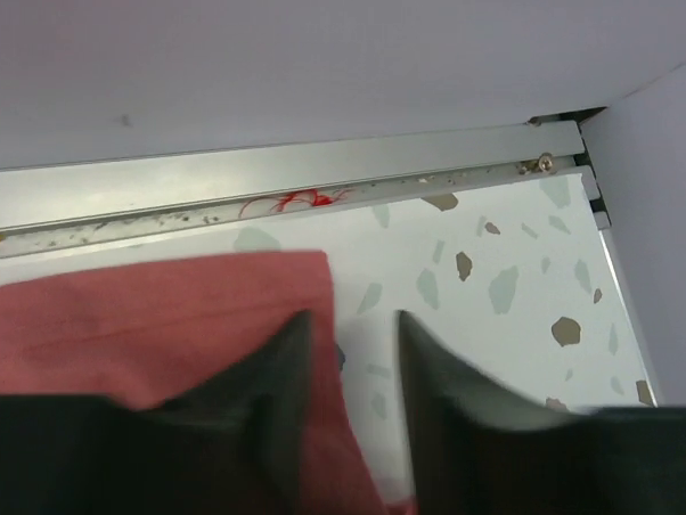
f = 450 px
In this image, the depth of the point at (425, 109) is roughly 192 mm.
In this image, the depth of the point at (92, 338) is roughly 129 mm.
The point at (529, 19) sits 148 mm from the camera.
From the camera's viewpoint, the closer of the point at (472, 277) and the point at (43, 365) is the point at (43, 365).
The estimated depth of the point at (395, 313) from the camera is 181 mm.
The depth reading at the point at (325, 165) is 191 mm.
